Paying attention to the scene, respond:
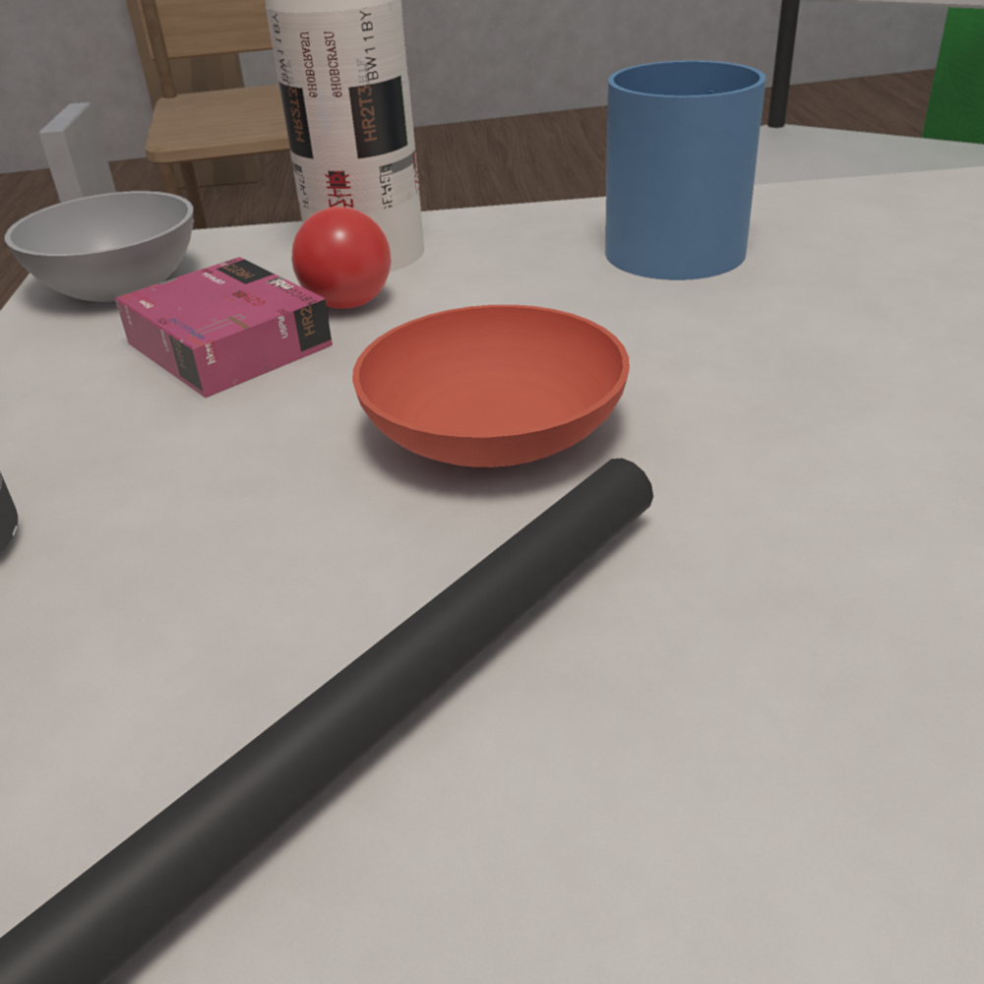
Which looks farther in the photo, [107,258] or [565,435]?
[107,258]

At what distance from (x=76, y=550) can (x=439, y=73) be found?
10.886 ft

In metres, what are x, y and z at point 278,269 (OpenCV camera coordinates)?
(-0.137, -0.143, 0.615)

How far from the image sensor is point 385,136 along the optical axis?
0.558 metres

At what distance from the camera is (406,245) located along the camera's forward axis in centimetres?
60.2

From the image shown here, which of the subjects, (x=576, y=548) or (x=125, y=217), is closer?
(x=576, y=548)

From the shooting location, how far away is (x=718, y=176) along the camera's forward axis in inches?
21.10

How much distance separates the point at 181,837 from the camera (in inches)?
9.63

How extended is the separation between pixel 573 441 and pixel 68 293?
1.142ft

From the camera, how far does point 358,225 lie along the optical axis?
527 mm

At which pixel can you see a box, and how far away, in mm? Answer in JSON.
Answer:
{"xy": [224, 324], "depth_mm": 484}

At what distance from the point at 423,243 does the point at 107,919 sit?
1.574 feet

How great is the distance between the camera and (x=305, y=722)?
10.73 inches

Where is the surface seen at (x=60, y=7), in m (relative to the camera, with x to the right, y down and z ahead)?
(-1.351, -1.517, 2.993)

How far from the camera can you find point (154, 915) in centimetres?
23.6

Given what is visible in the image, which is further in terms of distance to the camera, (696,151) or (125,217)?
(125,217)

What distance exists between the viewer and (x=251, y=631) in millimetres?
341

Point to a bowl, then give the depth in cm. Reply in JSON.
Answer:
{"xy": [491, 383], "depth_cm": 47.0}

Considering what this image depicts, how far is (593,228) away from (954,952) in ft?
1.655
